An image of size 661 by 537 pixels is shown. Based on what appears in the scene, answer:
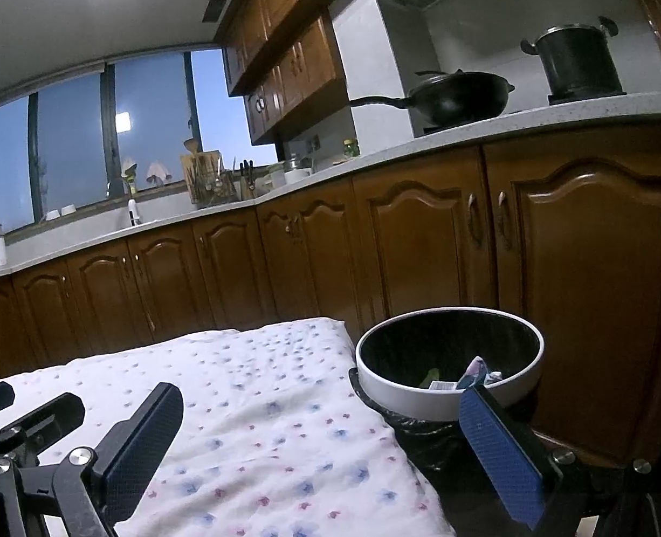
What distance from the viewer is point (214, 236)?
5.435 feet

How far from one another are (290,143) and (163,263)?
4.639 feet

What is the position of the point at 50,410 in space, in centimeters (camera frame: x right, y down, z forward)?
(-12.9, 6.3, 10.1)

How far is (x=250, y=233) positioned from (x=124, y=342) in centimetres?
89.6

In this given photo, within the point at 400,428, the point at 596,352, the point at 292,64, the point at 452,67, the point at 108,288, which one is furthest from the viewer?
the point at 292,64

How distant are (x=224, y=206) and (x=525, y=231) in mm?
1469

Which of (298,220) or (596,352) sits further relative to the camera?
(298,220)

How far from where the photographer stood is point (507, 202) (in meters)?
0.563

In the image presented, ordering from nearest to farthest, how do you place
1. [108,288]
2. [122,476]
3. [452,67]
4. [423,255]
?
1. [122,476]
2. [423,255]
3. [452,67]
4. [108,288]

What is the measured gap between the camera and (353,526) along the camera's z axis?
15.2 centimetres

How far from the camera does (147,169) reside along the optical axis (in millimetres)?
1956

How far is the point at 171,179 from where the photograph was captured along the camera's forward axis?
2.008m

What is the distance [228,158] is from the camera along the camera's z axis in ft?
6.673

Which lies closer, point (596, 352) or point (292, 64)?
point (596, 352)

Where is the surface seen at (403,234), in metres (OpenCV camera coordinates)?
(0.187, -0.089, 0.842)

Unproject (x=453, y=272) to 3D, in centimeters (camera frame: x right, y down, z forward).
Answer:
(28.2, 0.7, 72.6)

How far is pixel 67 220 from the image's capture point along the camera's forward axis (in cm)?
167.6

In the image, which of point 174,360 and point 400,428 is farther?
point 174,360

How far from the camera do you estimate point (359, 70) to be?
1.213 meters

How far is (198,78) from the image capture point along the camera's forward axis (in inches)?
85.16

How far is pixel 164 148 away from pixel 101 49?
3.401ft

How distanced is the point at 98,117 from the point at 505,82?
2523mm

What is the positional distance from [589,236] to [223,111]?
98.58 inches
